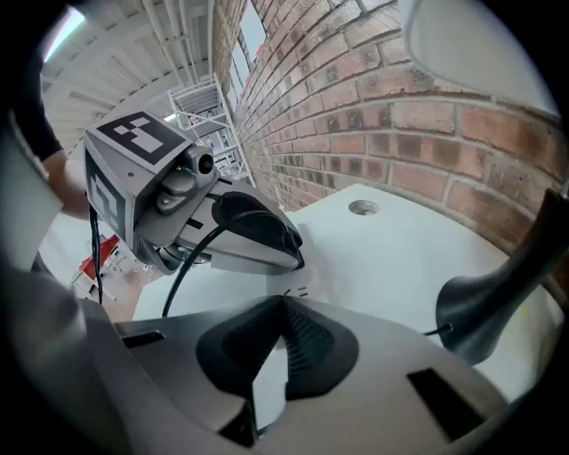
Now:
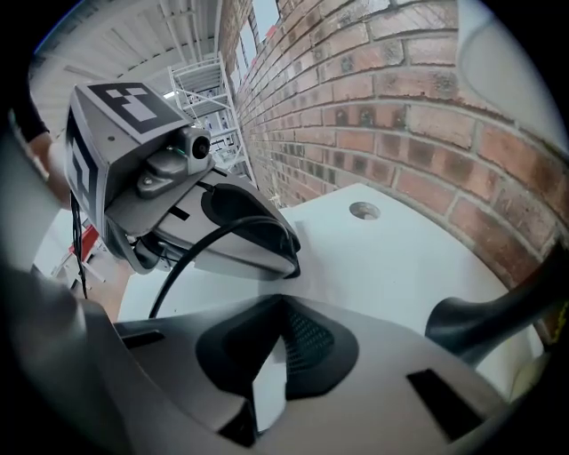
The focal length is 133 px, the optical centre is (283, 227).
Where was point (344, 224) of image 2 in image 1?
[345, 222]
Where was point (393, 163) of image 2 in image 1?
[385, 160]
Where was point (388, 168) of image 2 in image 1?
[381, 165]
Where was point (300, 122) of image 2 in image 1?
[296, 133]
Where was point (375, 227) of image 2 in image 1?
[375, 222]
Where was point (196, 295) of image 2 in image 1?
[209, 297]
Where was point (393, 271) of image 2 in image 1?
[395, 258]
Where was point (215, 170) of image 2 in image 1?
[221, 179]
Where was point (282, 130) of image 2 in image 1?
[280, 143]
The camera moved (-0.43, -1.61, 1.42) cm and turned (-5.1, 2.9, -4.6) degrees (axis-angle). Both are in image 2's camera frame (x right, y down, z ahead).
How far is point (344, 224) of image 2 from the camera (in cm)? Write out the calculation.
In image 1: (345, 222)
Lens distortion: small
Corrected for the turn = (345, 222) rotated by (5.1, -2.9, 4.6) degrees = (338, 215)
Parallax in y = 215 - 224 = -9 px, too small to triangulate
Depth ≈ 20.8 cm
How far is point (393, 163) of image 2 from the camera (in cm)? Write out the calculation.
In image 1: (385, 160)
Lens distortion: too large to triangulate
Depth ≈ 20.8 cm
